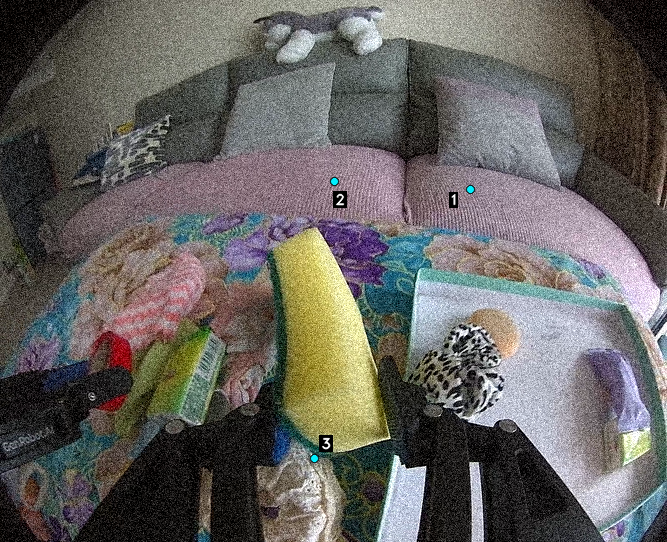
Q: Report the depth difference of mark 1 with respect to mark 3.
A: 32.1 centimetres
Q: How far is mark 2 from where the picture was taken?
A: 47.3 centimetres
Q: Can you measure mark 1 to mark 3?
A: 52.8 centimetres
